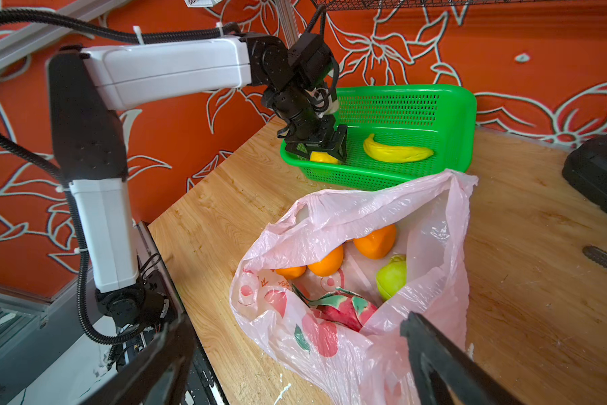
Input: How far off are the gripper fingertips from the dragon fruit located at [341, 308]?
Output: 24.5 centimeters
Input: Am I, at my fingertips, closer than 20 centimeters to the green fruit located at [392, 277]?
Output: no
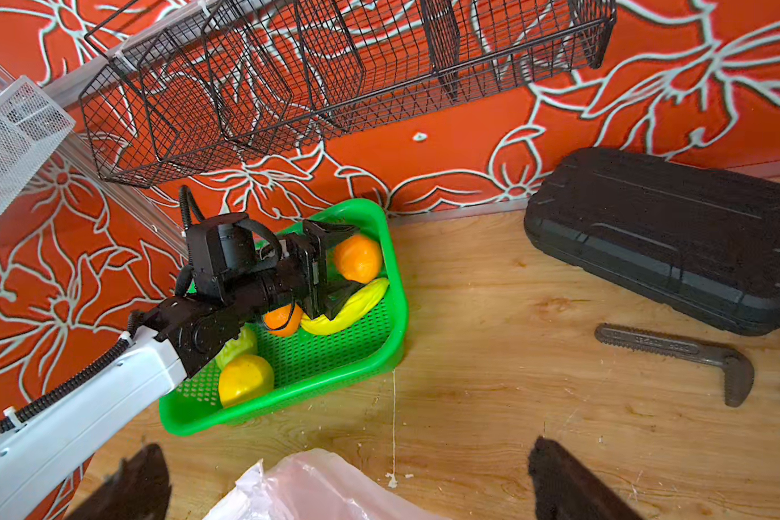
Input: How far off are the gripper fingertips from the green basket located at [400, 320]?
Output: 35.2 centimeters
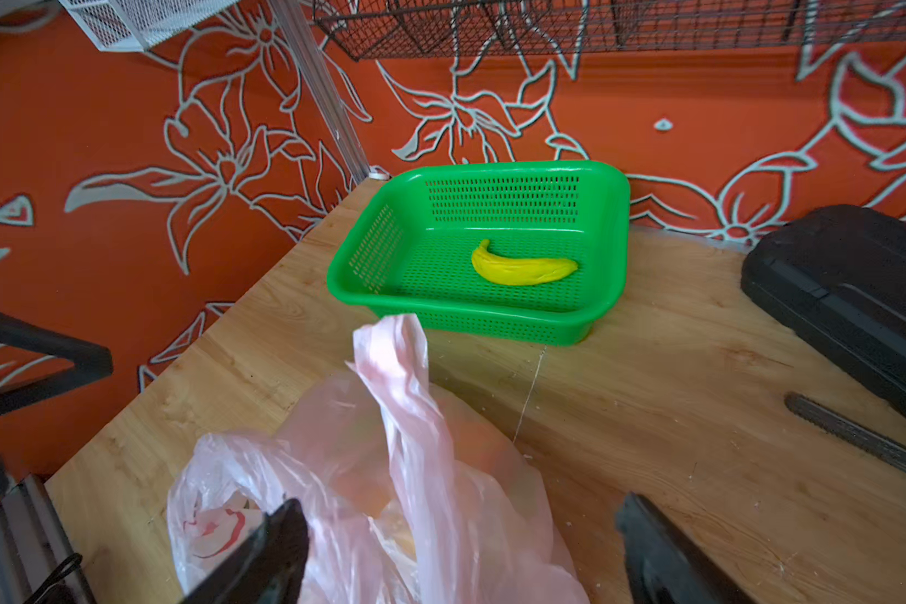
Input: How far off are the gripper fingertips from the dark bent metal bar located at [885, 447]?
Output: 42.8 centimeters
